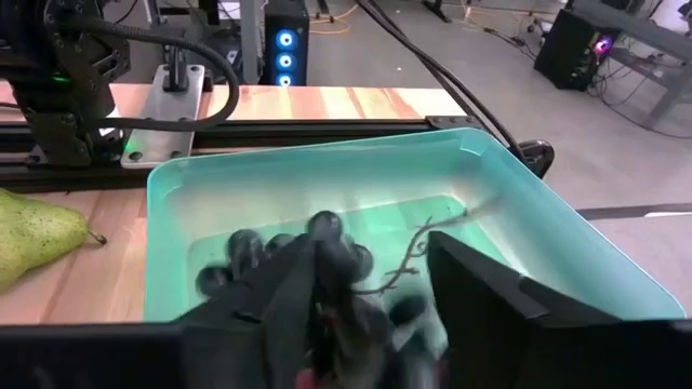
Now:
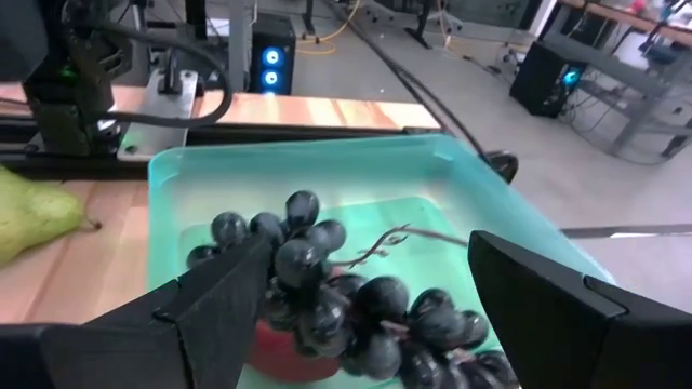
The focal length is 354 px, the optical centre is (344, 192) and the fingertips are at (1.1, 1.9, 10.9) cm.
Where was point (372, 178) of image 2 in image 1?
[394, 178]
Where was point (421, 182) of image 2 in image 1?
[447, 178]
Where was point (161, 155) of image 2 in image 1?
[163, 166]
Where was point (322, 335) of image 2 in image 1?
out of view
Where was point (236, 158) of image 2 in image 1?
[244, 165]
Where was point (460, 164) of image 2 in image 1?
[489, 158]
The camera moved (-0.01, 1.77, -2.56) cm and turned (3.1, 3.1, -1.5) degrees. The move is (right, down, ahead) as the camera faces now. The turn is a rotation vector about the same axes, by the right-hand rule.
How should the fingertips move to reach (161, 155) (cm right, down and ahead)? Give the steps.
In image 1: (163, 166)
Lens distortion: small
Without the rotation = (163, 166) rotated by (-3.1, -3.1, 1.5) degrees = (139, 180)
Shift in y = 180 − 155 = 25 px
Pixels from centre = 180 − 192 = -12 px
Depth = (focal length × move down − pixels from centre × move ahead) ÷ shift = (354 × 1.77 − (-12) × (-2.56)) ÷ 25 = (626.58 − 30.72) ÷ 25 = 595.86 ÷ 25 = 23.8 cm
Right of the camera = (x − centre x) × depth ÷ focal length = (161 − 344) × 23.8 ÷ 354 = -12.3 cm
Down from the camera = (y − centre y) × depth ÷ focal length = (155 − 192) × 23.8 ÷ 354 = -2.5 cm
Offset = (right, down, depth) − fingertips = (-12.3, -2.5, 23.8) − (1.1, 1.9, 10.9) = (-13.4, -4.4, 12.9) cm
Would the fingertips close on that exact spot? no
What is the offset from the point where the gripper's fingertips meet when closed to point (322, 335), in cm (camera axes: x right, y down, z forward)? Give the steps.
In image 1: out of view, so can't triangulate
Estimated depth ≈ 12.7 cm
Right of the camera = (x − centre x) × depth ÷ focal length = (322 − 344) × 12.7 ÷ 354 = -0.8 cm
Down from the camera = (y − centre y) × depth ÷ focal length = (335 − 192) × 12.7 ÷ 354 = 5.1 cm
Offset = (right, down, depth) − fingertips = (-0.8, 5.1, 12.7) − (1.1, 1.9, 10.9) = (-1.9, 3.2, 1.8) cm
Would the fingertips close on that exact spot? no
